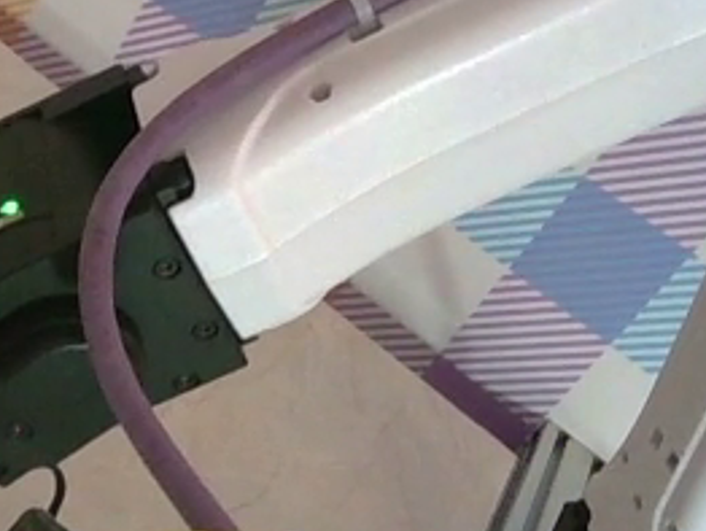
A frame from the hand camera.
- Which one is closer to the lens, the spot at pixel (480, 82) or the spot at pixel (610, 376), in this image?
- The spot at pixel (480, 82)
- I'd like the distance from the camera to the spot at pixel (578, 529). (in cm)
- Around 46.6 cm
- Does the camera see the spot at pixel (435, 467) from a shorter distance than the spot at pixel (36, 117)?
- No
